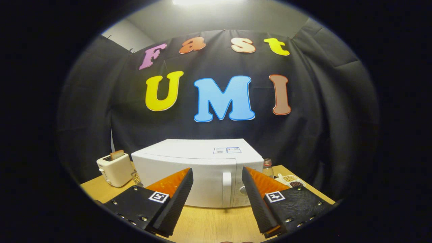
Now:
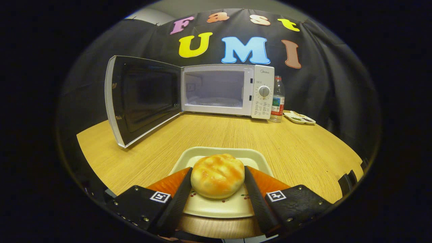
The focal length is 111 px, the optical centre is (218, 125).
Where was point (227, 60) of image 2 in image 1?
[202, 118]
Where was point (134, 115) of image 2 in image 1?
out of view
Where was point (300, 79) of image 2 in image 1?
[289, 127]
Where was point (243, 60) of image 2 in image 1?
[221, 117]
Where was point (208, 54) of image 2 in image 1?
[179, 108]
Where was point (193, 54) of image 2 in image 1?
[162, 107]
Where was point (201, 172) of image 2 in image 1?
out of view
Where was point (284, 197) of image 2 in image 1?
on the gripper
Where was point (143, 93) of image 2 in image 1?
out of view
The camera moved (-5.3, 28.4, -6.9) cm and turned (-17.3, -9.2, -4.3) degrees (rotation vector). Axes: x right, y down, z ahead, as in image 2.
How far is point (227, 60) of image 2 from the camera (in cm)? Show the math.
In image 1: (202, 118)
Lens distortion: too large to triangulate
Estimated depth ≈ 65.9 cm
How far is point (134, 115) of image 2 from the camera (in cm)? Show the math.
In image 1: out of view, so can't triangulate
Estimated depth ≈ 21.9 cm
